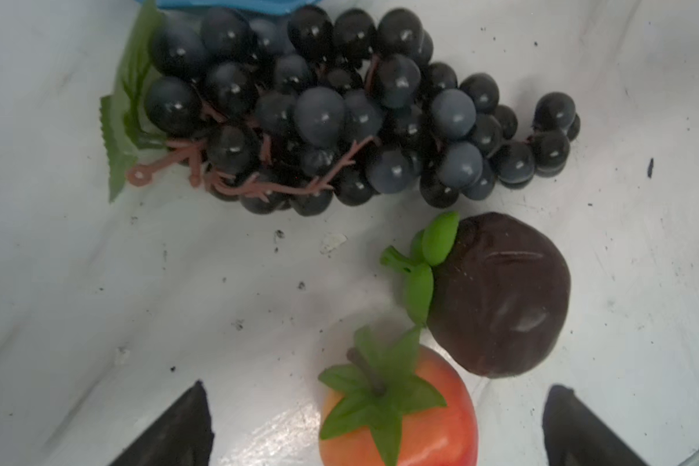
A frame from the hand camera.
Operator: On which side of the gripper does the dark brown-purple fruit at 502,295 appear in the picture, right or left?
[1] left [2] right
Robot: [2] right
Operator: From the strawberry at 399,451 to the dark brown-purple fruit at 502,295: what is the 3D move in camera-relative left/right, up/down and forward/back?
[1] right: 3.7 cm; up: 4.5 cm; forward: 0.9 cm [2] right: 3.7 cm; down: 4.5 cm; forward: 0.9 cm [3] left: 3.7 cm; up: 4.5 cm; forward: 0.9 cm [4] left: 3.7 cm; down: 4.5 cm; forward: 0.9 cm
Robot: [1] right: 3.7 cm; up: 4.5 cm; forward: 0.9 cm
